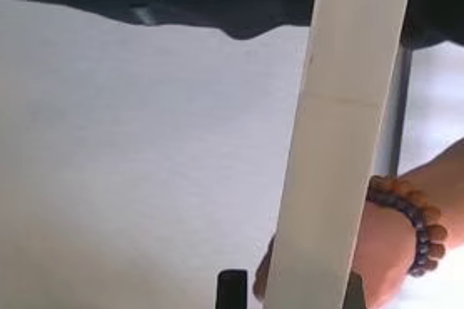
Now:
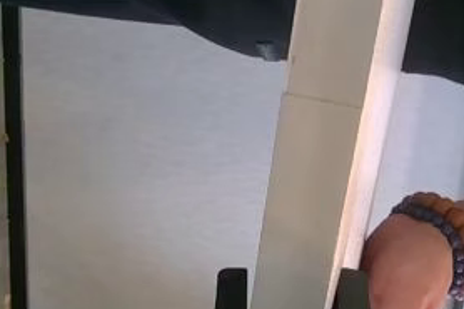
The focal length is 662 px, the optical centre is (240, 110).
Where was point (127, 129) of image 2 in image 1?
[57, 112]
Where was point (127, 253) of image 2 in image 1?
[65, 233]
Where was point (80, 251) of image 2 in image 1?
[18, 235]
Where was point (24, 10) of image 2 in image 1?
out of view
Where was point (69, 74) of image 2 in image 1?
out of view
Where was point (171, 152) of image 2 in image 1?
[101, 133]
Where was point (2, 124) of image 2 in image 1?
out of view
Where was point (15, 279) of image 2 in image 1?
out of view
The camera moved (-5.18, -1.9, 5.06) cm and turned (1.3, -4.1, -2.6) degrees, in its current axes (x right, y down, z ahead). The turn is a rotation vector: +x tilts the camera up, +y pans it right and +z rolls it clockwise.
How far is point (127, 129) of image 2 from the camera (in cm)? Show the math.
Match in image 1: (57, 112)
Lens distortion: small
With the camera's turn undone = (57, 112) rotated by (-1.3, 4.1, 2.6) degrees = (107, 120)
Parallax in x = 107 - 127 = -20 px
Pixels from centre = 107 - 240 = -133 px
Depth = (focal length * move right - pixels from centre * move ahead) / parallax = (662 * (-5.18) - (-133) * 5.06) / (-20) = (-3429.16 - (-672.98)) / (-20) = -2756.18 / (-20) = 137.8 cm
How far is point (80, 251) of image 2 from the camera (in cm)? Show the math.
Match in image 1: (18, 235)
Lens distortion: small
With the camera's turn undone = (18, 235) rotated by (-1.3, 4.1, 2.6) degrees = (63, 239)
Parallax in x = 63 - 80 = -17 px
Pixels from centre = 63 - 240 = -177 px
Depth = (focal length * move right - pixels from centre * move ahead) / parallax = (662 * (-5.18) - (-177) * 5.06) / (-17) = (-3429.16 - (-895.62)) / (-17) = -2533.54 / (-17) = 149.0 cm
